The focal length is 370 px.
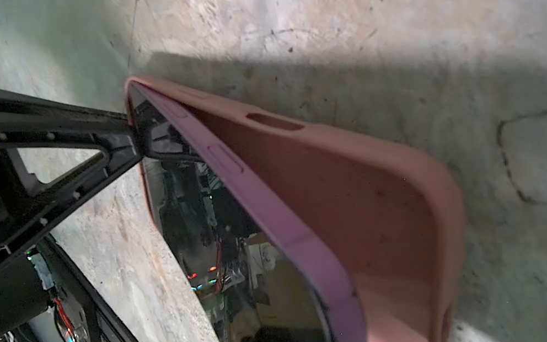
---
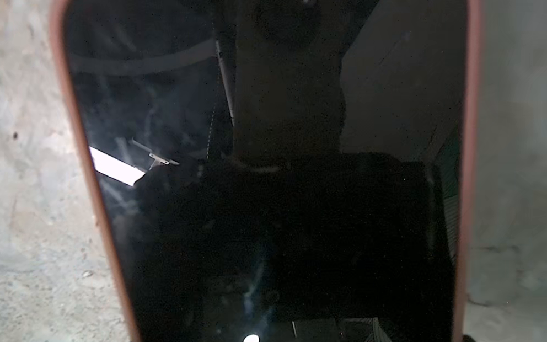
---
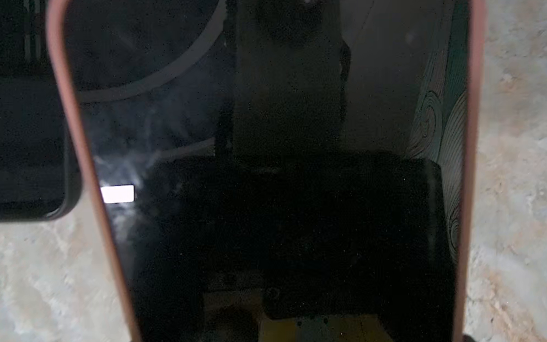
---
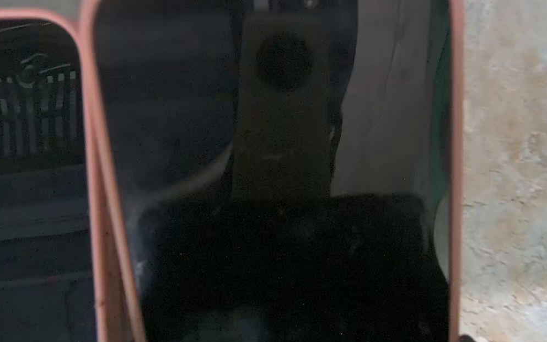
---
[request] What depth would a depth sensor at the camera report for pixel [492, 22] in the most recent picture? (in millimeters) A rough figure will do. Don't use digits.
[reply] One hundred eleven millimetres.
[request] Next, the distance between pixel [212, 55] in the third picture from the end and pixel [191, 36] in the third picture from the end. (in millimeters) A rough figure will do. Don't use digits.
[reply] Five millimetres.
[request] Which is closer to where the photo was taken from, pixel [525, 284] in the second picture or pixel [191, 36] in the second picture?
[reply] Pixel [191, 36] in the second picture.
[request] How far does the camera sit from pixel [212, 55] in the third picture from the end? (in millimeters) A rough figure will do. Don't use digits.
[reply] Sixty-six millimetres.
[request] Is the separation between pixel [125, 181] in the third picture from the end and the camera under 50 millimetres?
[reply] No.
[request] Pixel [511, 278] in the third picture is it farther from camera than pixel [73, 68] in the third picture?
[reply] Yes.
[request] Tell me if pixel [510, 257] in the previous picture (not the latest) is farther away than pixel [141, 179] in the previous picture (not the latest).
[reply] Yes.
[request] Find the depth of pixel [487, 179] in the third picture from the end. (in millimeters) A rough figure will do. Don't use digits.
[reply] One hundred one millimetres.
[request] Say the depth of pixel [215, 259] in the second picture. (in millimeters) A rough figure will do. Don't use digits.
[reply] Eighty millimetres.
